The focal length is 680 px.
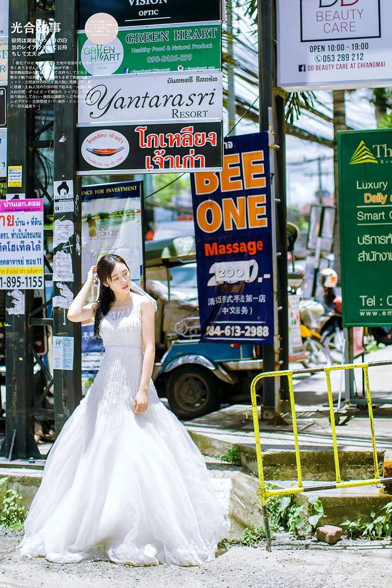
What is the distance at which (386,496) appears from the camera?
5.38 metres

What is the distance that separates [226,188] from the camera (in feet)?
25.5

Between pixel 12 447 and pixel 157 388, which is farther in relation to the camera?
pixel 157 388

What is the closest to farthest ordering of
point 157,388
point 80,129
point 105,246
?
point 80,129
point 105,246
point 157,388

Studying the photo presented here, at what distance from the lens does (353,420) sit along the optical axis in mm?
7645

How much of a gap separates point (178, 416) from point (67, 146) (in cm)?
399

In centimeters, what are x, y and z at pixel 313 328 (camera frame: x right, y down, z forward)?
(249, 72, 1439)

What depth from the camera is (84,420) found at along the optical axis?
5152 millimetres

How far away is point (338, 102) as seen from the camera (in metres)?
13.9

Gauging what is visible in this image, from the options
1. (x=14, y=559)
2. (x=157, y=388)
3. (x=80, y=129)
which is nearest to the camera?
(x=14, y=559)

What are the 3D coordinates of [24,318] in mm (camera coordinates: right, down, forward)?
(-1664, 240, 6605)

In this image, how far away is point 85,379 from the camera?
28.2ft

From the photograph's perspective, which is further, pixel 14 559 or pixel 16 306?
pixel 16 306

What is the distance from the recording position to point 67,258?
21.1ft

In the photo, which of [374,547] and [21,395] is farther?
[21,395]

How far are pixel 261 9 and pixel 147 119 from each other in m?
2.26

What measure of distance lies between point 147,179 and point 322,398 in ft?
116

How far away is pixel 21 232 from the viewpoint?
6.61 m

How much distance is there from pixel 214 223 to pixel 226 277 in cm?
64

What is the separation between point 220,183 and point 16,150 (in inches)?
92.5

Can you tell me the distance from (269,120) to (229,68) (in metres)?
4.71

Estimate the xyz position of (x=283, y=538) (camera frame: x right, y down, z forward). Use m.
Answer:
(0.68, 1.91, 5.32)

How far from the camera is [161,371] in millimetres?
8969
